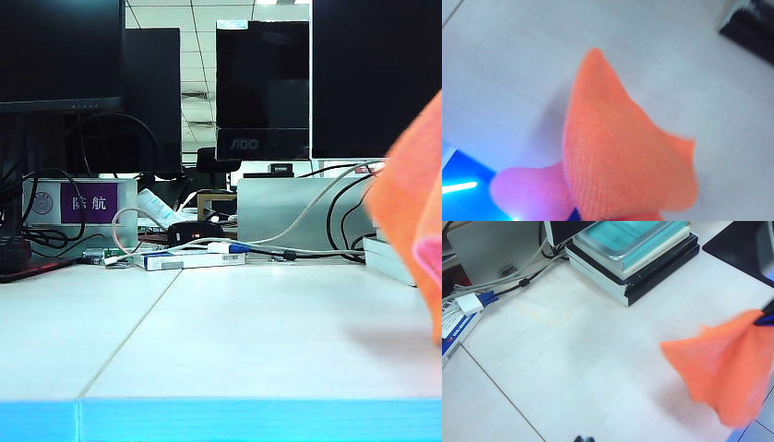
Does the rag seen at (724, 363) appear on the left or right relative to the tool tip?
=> right
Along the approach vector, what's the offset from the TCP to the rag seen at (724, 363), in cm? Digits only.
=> 24.9
